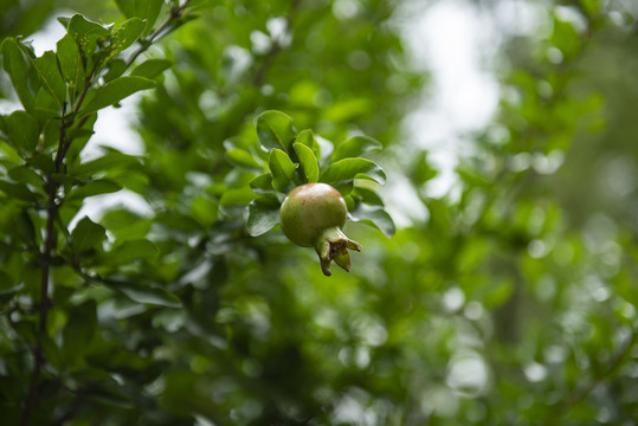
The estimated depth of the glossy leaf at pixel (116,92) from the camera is 0.530 m.
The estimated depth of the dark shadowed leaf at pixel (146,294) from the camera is 0.593 m.
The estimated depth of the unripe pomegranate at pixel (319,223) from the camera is 0.492 m.
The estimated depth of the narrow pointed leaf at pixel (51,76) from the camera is 0.534 m.
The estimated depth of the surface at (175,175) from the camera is 0.696 m.
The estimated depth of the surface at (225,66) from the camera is 0.785 m.
